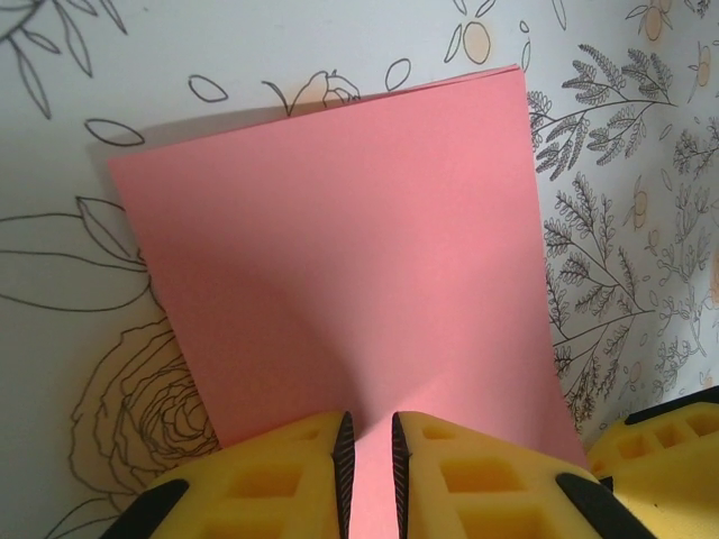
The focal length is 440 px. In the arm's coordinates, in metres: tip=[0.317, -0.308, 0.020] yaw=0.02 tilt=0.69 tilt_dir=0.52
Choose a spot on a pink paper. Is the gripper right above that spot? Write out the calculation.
Pink paper: at (343, 257)
Spot straight below the gripper: (362, 423)
Error right in the picture ≈ -0.005 m
Error up in the picture ≈ 0.038 m
Picture right, in the arm's axes = (cos(yaw), sin(yaw)) = (cos(0.02), sin(0.02)) = (1.000, 0.020)
Picture up, in the arm's axes = (-sin(yaw), cos(yaw)) = (-0.020, 1.000)
Move = error right × picture right + error up × picture up = -0.005 × (1.000, 0.020) + 0.038 × (-0.020, 1.000) = (-0.006, 0.038) m
Goal = tip + move = (0.317, -0.308) + (-0.006, 0.038) = (0.311, -0.270) m
Distance to move = √((-0.006)² + 0.038²) = 0.038 m
Lined up (within 0.02 m)? 0.038 ≥ 0.02, so no
